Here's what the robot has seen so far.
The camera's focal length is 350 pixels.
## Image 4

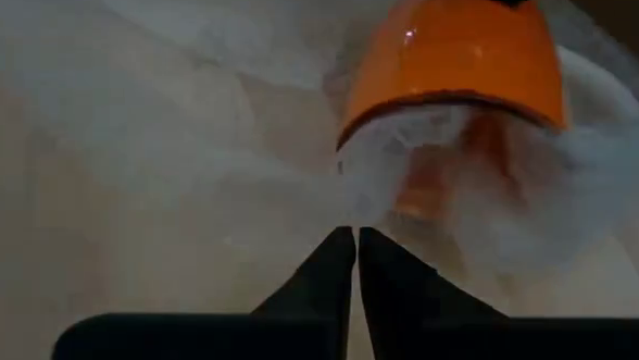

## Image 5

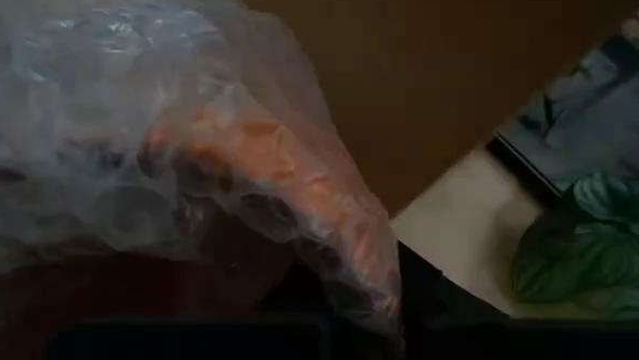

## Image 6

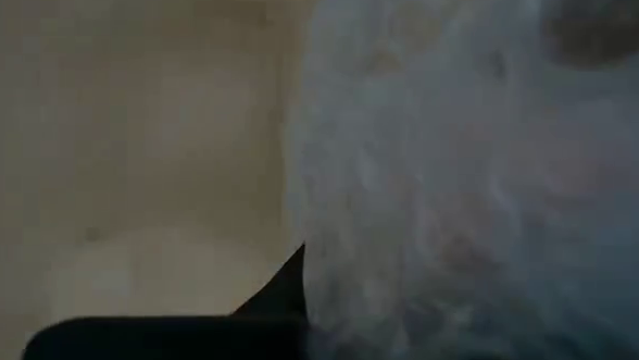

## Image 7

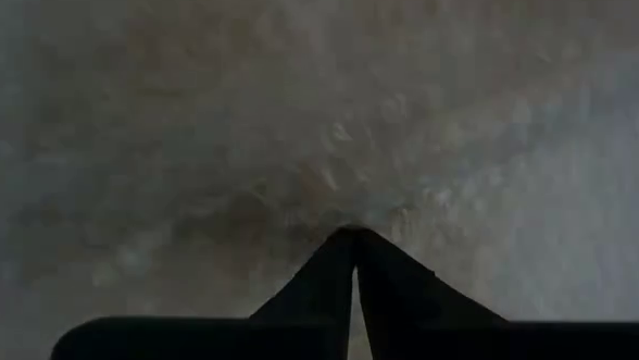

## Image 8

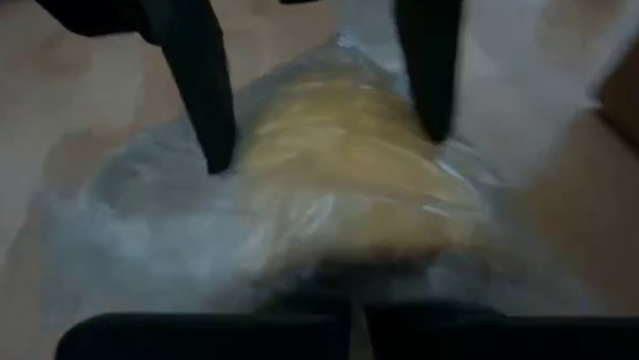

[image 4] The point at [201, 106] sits 7.1in from the camera.
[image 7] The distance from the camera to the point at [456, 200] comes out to 4.2in.
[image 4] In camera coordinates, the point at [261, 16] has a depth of 8.2in.
